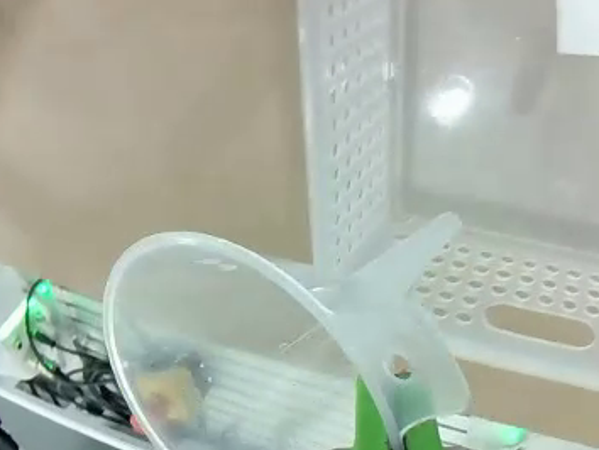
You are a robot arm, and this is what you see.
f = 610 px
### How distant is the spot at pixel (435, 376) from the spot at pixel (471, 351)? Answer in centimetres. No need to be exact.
15

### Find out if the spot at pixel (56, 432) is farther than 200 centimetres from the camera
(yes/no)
No

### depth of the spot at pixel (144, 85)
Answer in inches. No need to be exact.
15

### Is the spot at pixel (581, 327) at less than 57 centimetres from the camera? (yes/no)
Yes

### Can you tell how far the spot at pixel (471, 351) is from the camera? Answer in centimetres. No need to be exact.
27

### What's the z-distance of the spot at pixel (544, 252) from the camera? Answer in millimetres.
314

